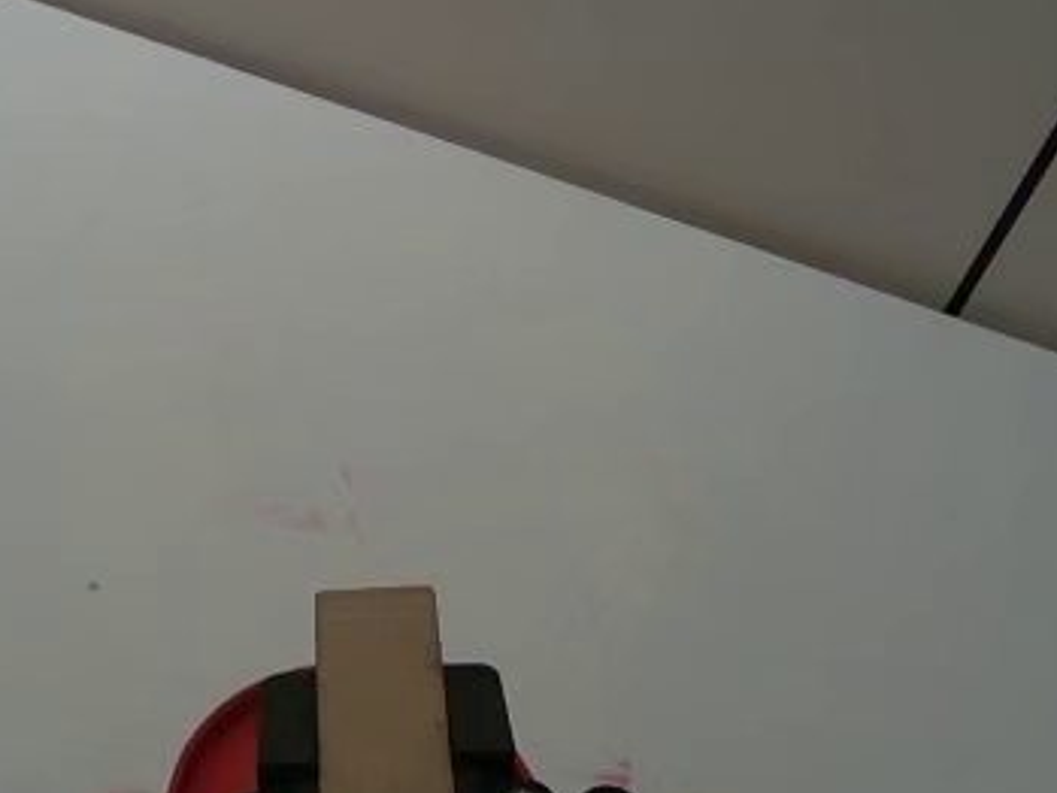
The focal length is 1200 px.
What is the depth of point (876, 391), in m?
0.350
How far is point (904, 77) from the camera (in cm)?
36.0
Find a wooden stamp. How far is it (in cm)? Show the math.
Pixel: (383, 764)
Edges: (319, 771), (453, 767)
Size in pixels = √((453 − 319)² + (771 − 767)²) = 134 px
Real size ≈ 1.7 cm
Depth = focal length × real size ÷ size in pixels = 1200 × 1.7 ÷ 134 = 15.2 cm
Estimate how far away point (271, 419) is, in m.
0.292
